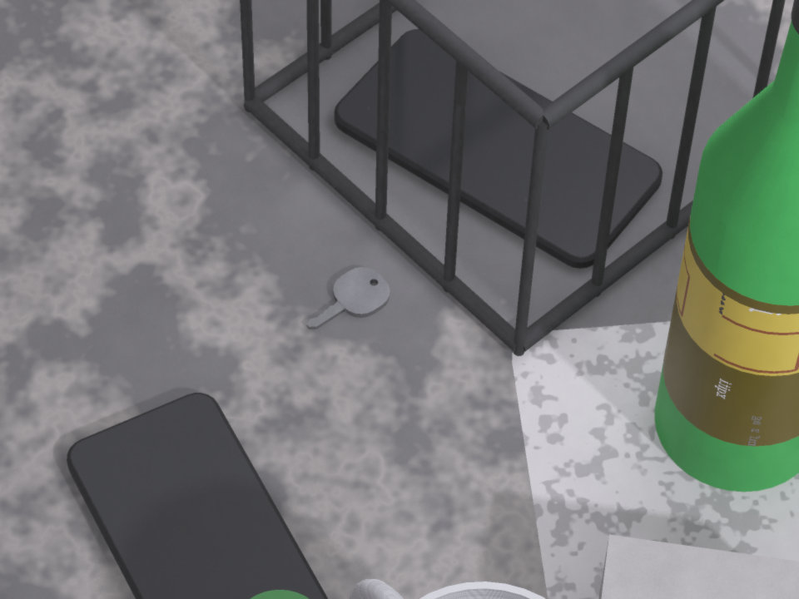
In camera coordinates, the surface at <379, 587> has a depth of 1.08 m.
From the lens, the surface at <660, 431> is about 1.23 m away.
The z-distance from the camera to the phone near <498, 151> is 1.31 m.
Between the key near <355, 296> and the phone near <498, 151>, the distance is 0.11 m.
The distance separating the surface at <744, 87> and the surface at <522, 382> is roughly 0.21 m.
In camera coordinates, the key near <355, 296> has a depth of 1.27 m.
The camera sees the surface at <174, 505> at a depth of 1.20 m.
